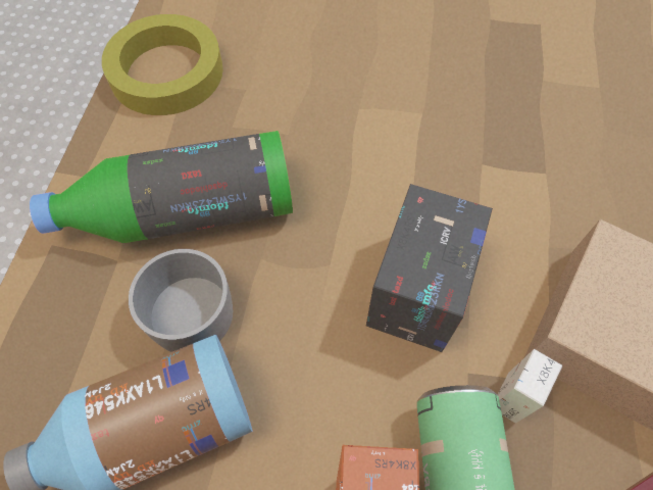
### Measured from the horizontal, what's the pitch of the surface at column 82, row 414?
about 14°

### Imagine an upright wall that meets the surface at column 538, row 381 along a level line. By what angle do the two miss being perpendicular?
about 0°

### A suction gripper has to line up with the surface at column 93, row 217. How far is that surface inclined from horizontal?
about 61°

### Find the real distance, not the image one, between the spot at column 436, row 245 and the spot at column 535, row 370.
about 3.9 inches

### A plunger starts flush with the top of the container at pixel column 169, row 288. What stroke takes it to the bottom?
about 1.5 inches

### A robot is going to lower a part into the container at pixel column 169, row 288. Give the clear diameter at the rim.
about 2.4 inches

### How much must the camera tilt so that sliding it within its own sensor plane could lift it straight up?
about 62°

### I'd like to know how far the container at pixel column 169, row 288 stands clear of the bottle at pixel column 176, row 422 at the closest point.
about 0.2 inches

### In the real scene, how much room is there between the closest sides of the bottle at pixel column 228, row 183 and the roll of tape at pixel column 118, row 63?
about 3.1 inches

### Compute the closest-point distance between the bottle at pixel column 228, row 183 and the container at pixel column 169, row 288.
about 1.0 inches

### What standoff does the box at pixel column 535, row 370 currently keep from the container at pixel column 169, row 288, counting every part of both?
about 7.7 inches

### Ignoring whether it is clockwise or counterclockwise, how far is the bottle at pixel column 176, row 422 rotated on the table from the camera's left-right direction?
about 24°

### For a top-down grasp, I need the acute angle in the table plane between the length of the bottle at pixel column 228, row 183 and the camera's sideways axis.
about 12°

